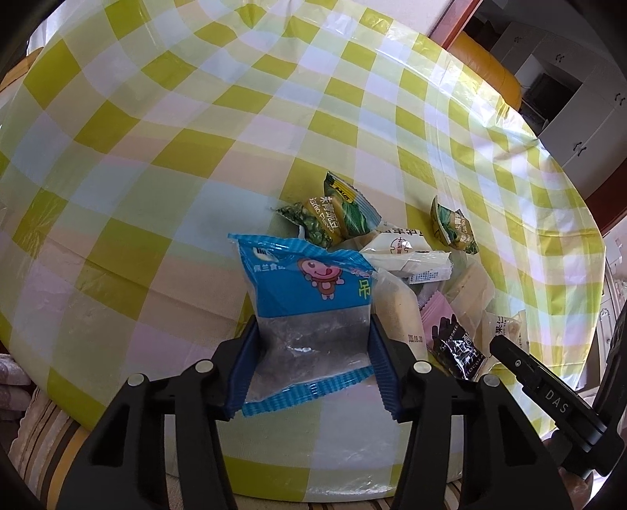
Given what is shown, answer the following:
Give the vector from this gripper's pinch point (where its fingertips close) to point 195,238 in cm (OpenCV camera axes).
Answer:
(-7.5, -4.9, 1.0)

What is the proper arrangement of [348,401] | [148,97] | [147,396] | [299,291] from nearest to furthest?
[147,396] < [299,291] < [348,401] < [148,97]

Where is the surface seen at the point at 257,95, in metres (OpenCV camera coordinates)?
(-0.069, -0.199, 0.236)

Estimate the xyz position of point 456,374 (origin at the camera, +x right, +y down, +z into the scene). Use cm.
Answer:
(10.4, 8.3, 14.1)

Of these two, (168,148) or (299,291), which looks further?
(168,148)

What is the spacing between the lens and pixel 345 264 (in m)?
0.108

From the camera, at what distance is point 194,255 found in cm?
13.5

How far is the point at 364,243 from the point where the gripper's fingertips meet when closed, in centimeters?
5.8

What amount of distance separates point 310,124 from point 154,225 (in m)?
0.192

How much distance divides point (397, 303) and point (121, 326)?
16.2 centimetres

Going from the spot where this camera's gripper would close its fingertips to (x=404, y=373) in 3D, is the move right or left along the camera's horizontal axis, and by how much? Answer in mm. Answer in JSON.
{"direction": "right", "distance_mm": 32}

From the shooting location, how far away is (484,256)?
0.239 m

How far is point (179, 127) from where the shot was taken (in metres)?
0.178

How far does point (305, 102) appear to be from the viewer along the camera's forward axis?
25.8cm

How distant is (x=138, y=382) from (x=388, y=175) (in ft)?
0.862

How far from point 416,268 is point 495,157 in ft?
1.359

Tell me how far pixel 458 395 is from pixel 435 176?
0.291 metres

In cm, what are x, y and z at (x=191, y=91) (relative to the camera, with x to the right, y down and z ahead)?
(-14.2, -19.5, 20.0)

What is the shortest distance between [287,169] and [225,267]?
0.101m

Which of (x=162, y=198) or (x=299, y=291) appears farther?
(x=162, y=198)

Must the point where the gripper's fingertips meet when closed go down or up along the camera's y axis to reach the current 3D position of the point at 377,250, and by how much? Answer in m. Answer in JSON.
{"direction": "up", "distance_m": 0.041}

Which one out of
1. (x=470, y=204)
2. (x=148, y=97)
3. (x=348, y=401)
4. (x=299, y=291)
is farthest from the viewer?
(x=470, y=204)

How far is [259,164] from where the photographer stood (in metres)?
0.185

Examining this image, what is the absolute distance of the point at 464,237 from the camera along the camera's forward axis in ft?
0.660

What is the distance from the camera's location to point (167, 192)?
0.147m

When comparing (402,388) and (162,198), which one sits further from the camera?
(162,198)

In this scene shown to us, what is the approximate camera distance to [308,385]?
0.361ft
